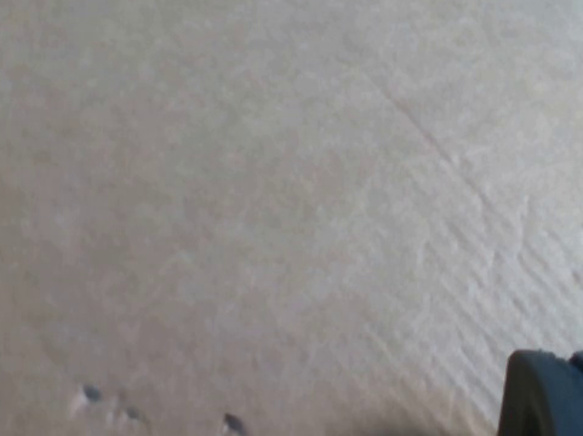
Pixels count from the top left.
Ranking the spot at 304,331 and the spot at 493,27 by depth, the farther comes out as the spot at 493,27.
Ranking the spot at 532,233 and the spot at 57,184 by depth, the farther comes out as the spot at 532,233.
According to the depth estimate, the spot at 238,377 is 106 millimeters from the camera.
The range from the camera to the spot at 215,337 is 108 millimeters.
